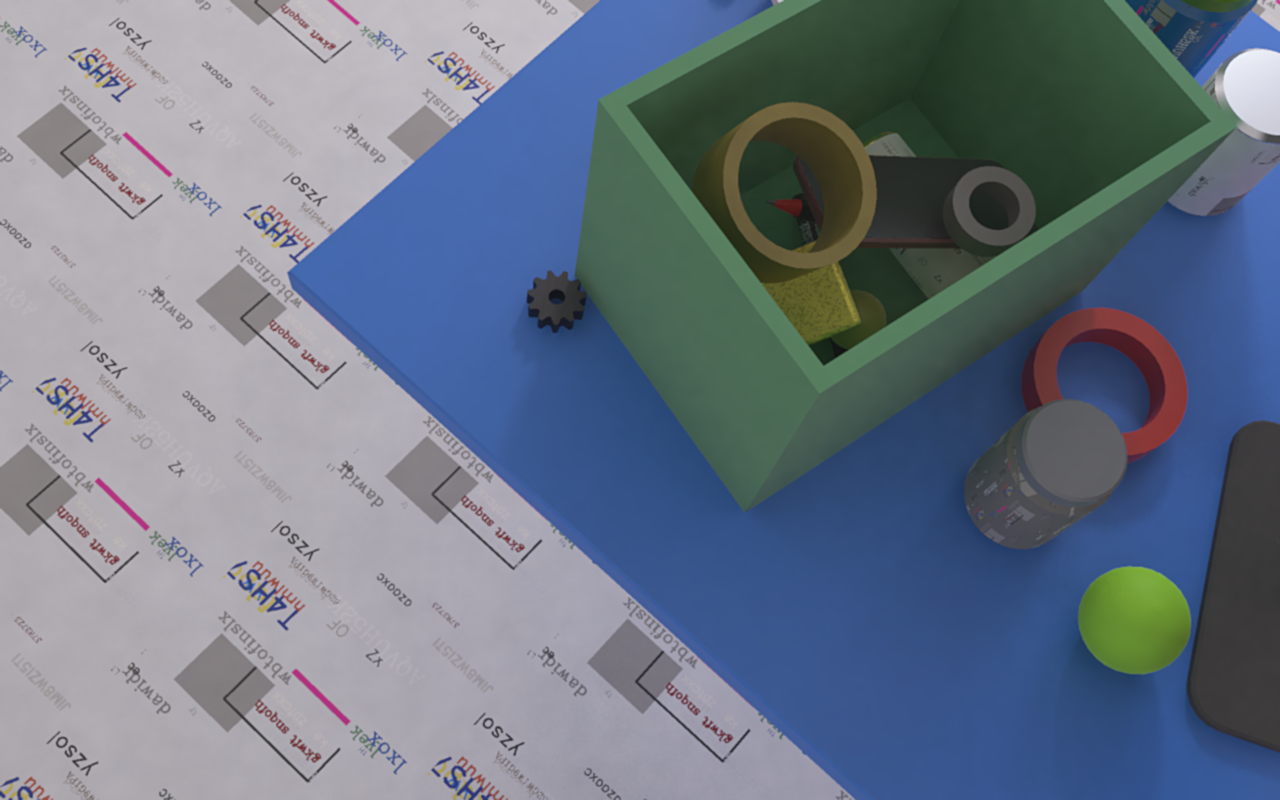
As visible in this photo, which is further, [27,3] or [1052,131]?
[27,3]

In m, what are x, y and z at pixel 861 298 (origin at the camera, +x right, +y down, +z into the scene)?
(0.145, -0.066, 0.917)

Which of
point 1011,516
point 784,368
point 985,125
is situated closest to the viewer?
point 784,368

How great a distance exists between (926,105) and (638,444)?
0.336m

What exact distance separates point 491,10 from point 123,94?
45.9 centimetres

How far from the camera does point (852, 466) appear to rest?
0.931 metres

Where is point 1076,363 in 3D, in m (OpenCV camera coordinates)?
(0.303, -0.025, 0.975)

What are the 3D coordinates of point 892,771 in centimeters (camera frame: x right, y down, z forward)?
(15.5, 22.9, 86.4)

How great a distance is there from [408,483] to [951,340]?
85.8cm

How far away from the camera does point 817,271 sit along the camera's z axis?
836mm

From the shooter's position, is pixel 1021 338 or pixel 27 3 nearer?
pixel 1021 338

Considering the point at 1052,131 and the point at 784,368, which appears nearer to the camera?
the point at 784,368

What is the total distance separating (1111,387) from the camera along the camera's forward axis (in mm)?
971

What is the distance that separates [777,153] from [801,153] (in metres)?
0.142

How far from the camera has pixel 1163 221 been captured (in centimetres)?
102.3

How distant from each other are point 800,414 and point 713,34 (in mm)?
408

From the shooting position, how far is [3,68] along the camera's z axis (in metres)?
1.676

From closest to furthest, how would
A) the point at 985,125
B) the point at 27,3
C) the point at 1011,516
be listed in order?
the point at 1011,516 → the point at 985,125 → the point at 27,3

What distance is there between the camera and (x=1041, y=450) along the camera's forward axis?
832mm

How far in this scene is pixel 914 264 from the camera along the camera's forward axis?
949 millimetres

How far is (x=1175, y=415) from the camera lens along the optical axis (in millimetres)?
942

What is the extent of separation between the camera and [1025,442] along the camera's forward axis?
83.3cm

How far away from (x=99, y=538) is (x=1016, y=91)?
1.060 meters
